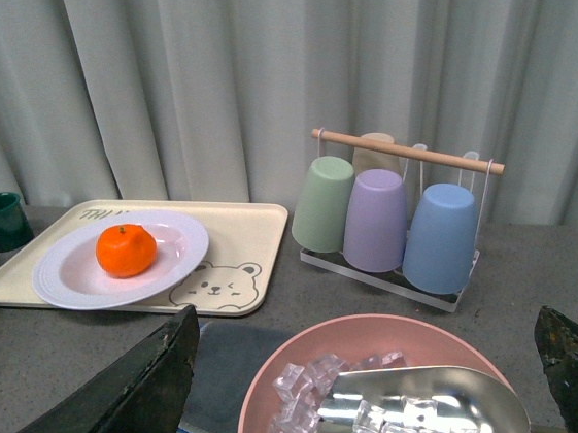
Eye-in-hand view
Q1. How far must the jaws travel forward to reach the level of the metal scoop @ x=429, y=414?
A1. 11 centimetres along the approach axis.

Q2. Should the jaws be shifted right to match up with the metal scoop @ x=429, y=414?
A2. Yes

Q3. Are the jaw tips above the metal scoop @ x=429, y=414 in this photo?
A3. Yes.

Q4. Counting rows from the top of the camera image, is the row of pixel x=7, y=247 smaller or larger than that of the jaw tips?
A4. The row number is smaller for pixel x=7, y=247.

